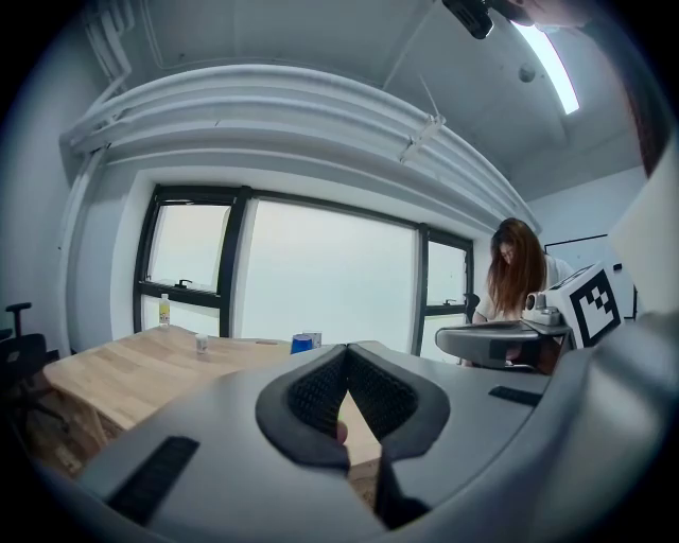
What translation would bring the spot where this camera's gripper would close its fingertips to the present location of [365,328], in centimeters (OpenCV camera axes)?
(20.4, 48.4, 124.1)

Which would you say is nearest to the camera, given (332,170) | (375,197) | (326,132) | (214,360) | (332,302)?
(214,360)

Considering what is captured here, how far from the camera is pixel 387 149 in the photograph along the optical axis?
0.886 meters

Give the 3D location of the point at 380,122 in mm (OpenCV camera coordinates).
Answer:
(221, -827, 713)

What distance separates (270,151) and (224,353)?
47.88 inches

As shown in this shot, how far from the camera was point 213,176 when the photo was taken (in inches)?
34.89

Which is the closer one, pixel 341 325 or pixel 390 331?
pixel 341 325

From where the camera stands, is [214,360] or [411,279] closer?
[214,360]

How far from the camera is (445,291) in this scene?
5.339 ft

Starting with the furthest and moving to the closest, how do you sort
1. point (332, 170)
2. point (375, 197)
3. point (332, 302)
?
1. point (332, 302)
2. point (375, 197)
3. point (332, 170)

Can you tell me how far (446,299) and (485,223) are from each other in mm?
1070

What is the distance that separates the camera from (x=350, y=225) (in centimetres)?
138.5

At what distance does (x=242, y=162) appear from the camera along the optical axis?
839 millimetres

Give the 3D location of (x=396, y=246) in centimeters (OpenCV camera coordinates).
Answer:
(53.4, -20.4, 150.9)

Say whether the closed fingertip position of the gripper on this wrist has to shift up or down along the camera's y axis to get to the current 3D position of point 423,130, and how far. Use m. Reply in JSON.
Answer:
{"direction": "up", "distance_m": 0.838}

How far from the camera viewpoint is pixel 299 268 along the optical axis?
123.4 centimetres

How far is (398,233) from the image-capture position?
1.528m

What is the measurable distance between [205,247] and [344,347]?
1420 millimetres

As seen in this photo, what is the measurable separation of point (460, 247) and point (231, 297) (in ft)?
7.969

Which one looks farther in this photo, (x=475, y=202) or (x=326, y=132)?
(x=475, y=202)

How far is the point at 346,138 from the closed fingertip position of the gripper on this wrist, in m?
1.114

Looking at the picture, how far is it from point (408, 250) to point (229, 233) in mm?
1590

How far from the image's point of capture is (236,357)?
564 millimetres

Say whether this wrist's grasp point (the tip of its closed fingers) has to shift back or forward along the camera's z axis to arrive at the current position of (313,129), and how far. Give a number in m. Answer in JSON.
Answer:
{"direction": "forward", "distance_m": 0.655}

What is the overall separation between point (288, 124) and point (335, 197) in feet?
2.073

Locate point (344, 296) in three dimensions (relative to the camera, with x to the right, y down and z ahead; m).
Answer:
(0.024, 0.242, 1.320)

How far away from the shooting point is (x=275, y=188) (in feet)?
3.630
